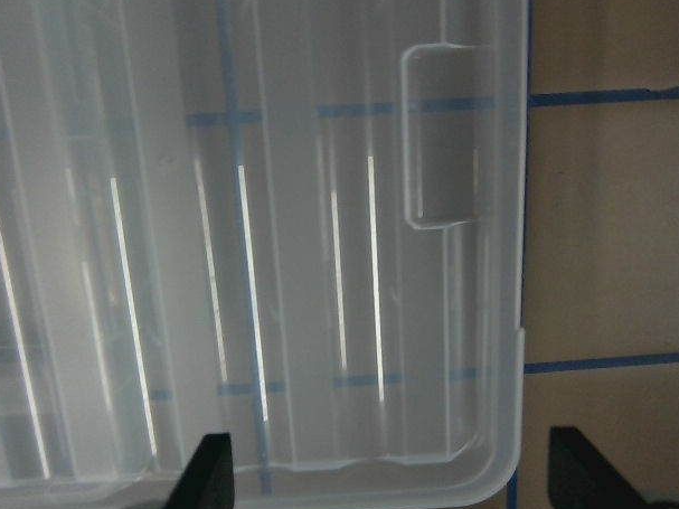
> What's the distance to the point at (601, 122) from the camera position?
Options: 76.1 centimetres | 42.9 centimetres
42.9 centimetres
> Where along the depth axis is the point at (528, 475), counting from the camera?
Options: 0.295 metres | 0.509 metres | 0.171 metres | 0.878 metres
0.509 metres
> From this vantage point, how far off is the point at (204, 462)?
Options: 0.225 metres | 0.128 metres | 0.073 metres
0.128 metres
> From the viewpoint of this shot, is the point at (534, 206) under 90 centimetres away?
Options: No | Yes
Yes
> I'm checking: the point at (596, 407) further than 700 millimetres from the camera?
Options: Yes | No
No
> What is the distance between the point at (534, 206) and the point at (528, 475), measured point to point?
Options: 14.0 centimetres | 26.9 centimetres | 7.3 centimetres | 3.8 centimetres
26.9 centimetres
